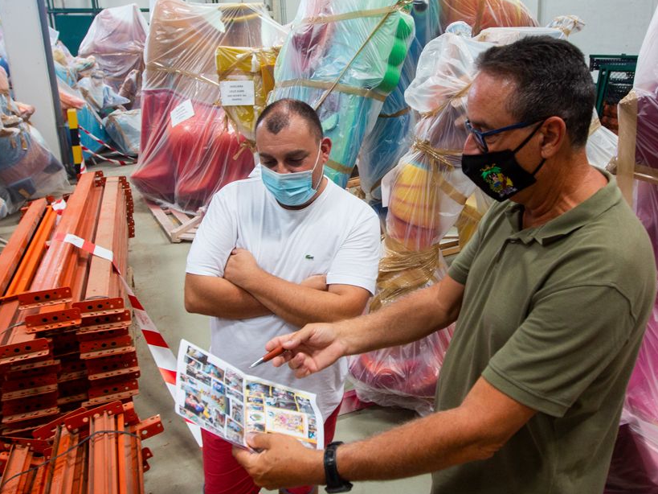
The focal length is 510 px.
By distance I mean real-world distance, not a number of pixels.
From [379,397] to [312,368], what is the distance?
1.55 metres

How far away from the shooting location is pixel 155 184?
6211 millimetres

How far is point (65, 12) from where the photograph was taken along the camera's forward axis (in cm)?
1091

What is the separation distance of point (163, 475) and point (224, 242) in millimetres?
1488

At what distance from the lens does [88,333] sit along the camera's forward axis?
230 centimetres

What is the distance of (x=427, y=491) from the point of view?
2.42 m

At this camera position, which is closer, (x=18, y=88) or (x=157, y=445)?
(x=157, y=445)

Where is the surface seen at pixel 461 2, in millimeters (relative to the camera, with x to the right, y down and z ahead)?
(897, -1643, 3237)

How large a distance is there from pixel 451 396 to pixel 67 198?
486 centimetres

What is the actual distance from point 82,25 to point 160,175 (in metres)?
7.20

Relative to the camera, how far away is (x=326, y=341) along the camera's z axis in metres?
1.41

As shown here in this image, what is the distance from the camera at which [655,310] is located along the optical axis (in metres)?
1.50

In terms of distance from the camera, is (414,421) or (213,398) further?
(213,398)

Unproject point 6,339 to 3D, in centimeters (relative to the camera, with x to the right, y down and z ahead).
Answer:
(-139, 39, 240)

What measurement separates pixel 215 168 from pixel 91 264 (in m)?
2.85

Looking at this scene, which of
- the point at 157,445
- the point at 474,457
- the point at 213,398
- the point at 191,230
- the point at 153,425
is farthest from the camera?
the point at 191,230

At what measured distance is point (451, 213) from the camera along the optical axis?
244cm

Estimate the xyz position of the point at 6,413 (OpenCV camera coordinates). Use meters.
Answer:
(-1.35, 0.68, 2.37)

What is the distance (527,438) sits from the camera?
3.55 feet

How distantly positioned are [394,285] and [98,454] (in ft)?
4.68

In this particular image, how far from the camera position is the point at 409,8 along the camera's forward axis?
2.81m

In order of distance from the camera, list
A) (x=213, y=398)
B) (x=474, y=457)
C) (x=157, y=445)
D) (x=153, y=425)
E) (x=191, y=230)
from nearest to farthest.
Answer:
(x=474, y=457)
(x=213, y=398)
(x=153, y=425)
(x=157, y=445)
(x=191, y=230)

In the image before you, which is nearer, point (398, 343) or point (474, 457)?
point (474, 457)
